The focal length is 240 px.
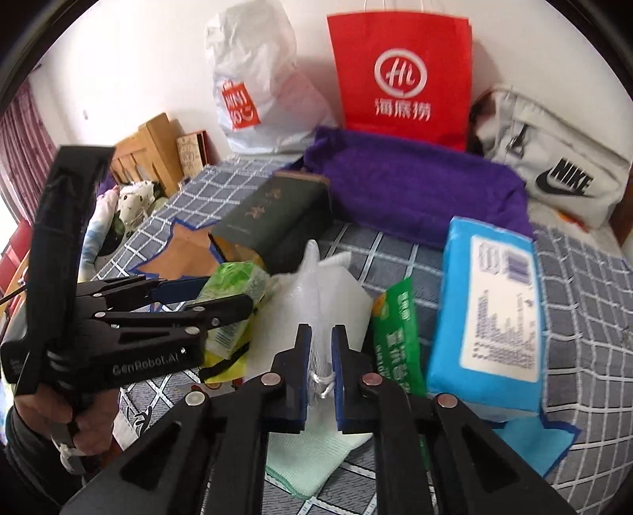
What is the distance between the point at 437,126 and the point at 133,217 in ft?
3.534

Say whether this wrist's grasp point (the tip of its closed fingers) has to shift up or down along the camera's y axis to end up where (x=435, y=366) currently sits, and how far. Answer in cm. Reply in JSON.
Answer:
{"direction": "down", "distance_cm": 2.0}

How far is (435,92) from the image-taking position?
27.2 cm

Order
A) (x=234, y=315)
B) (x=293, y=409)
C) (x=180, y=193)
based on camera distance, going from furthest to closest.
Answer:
(x=180, y=193) > (x=234, y=315) > (x=293, y=409)

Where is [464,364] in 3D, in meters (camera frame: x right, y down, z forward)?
(0.085, 0.056, 0.118)

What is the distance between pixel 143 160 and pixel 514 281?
4.308 feet

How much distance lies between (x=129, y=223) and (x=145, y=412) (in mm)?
924

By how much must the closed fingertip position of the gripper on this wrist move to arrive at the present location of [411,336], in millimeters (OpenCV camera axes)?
(53, 3, 6)

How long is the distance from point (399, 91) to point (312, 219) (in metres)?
0.275

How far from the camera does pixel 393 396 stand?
69mm

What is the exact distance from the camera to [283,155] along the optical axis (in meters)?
0.435

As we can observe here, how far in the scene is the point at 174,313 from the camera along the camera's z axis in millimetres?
115

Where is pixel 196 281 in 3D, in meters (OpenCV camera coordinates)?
(-0.104, 0.010, 0.186)

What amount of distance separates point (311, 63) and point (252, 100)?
0.661 ft

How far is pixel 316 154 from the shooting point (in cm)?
36.6

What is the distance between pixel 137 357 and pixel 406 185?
0.348 m

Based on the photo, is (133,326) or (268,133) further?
(268,133)

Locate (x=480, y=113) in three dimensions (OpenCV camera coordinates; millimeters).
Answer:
(287, -280, 302)

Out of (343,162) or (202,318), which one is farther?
(343,162)

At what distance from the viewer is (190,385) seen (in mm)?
183

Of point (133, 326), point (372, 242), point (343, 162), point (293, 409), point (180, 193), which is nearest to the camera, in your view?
point (293, 409)

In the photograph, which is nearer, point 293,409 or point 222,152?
point 293,409

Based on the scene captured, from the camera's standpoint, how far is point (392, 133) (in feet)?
1.205

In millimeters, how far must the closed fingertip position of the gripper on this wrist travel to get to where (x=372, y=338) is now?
63

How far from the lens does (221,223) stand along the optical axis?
0.226 meters

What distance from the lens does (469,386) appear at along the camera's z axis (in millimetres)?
110

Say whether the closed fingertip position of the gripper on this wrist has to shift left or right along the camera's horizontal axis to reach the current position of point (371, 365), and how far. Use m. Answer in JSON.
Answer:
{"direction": "right", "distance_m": 0.019}
